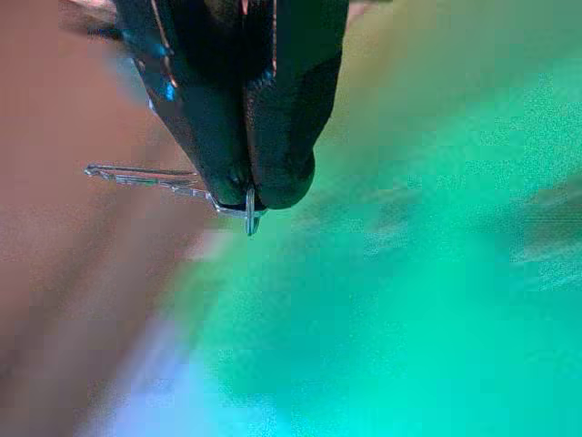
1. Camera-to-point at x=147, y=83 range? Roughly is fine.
63 mm.
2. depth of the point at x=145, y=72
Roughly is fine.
61 mm.
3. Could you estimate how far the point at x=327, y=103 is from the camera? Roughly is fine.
66 mm.
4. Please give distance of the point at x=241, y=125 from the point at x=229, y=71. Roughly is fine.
10 mm.
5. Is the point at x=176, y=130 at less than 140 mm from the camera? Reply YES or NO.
YES.
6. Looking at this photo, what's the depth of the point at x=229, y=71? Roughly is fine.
63 mm.
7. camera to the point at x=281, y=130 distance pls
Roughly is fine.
65 mm.
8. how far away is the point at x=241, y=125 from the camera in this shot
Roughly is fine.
70 mm.
